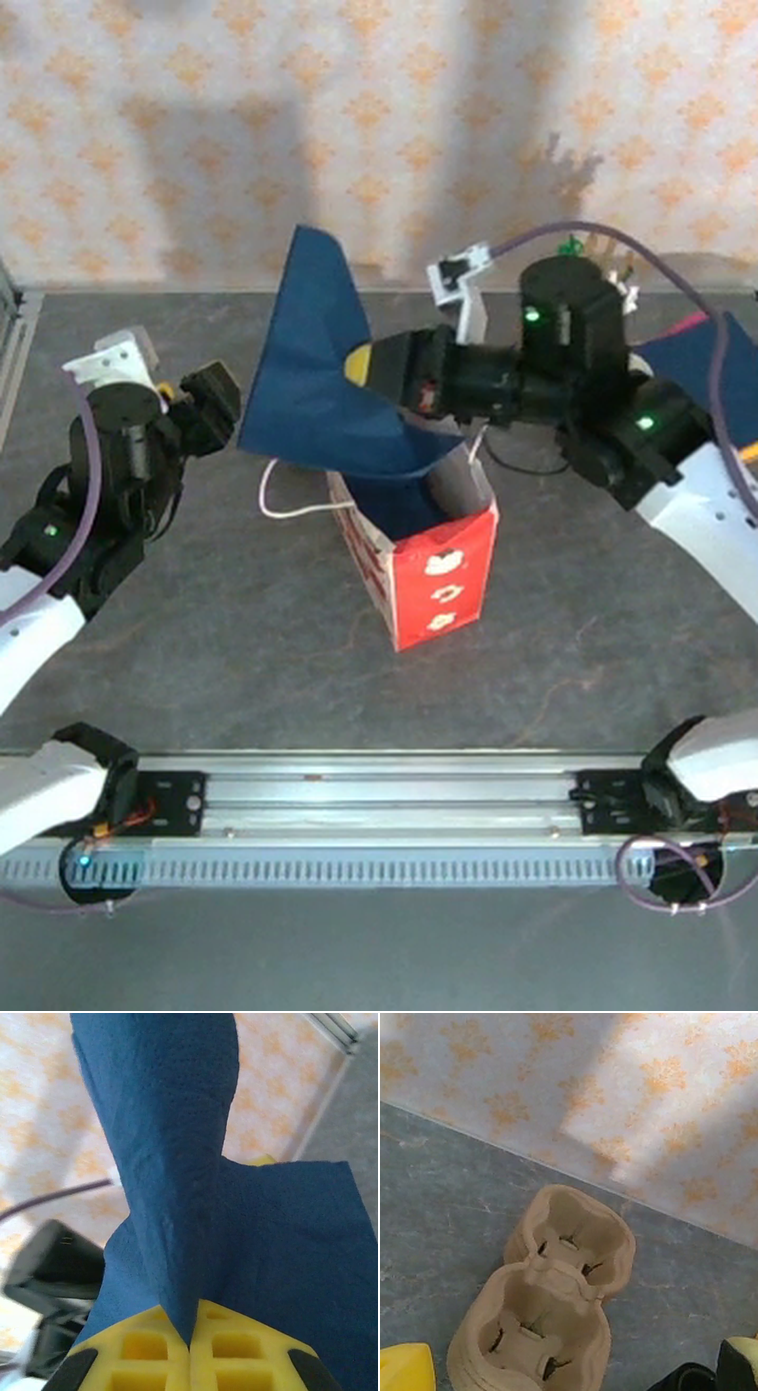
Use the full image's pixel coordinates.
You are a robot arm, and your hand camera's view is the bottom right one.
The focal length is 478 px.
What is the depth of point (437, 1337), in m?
0.397
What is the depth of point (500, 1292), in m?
0.352
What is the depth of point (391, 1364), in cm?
7.9
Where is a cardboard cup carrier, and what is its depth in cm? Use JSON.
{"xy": [544, 1326], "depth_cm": 38.7}
